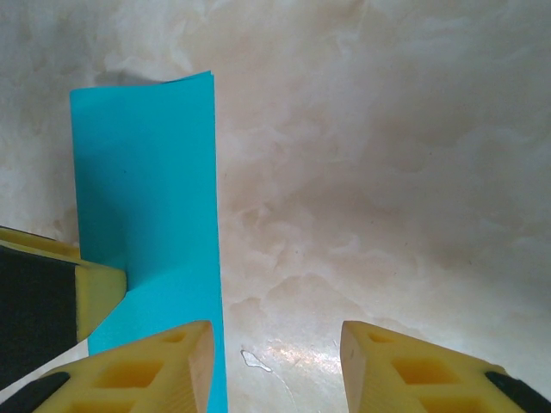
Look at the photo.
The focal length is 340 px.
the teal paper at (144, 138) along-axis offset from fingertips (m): 0.12
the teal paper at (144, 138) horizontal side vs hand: left
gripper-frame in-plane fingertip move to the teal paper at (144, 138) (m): 0.07 left, 0.03 up
